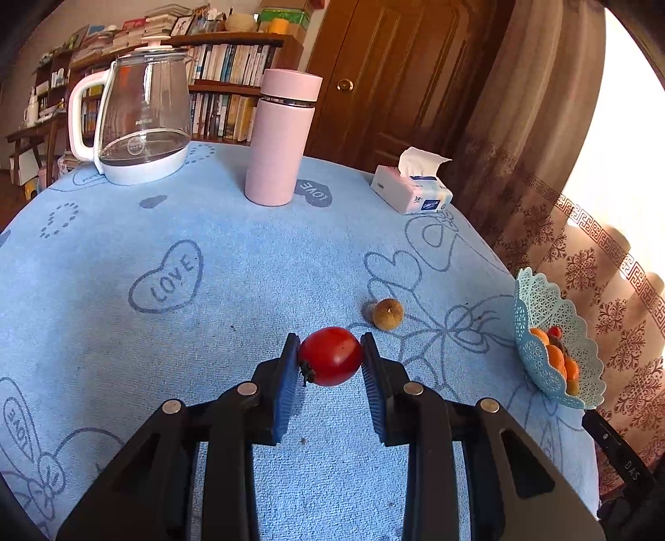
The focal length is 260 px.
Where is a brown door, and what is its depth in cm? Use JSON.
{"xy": [395, 74], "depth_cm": 90.1}
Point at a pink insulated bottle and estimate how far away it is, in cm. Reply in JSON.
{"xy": [283, 137], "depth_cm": 24.2}
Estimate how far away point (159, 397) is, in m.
0.11
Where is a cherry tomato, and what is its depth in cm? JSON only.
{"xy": [330, 355], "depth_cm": 10.3}
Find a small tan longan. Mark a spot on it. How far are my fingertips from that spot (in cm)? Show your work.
Where the fingertips would meet: pixel (329, 341), depth ≈ 13.1 cm
Small tan longan: pixel (388, 314), depth ≈ 19.7 cm
Forward = object depth - fingertip depth = 19.7 - 13.1 = 6.6 cm
Right of the fingertips ≈ 4.6 cm
Down from the fingertips ≈ -0.3 cm
Total distance = √(forward² + right² + down²) = √(6.6² + 4.6² + (-0.3)²) = 8.1 cm
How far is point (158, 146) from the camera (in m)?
0.25
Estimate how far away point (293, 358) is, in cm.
10.0
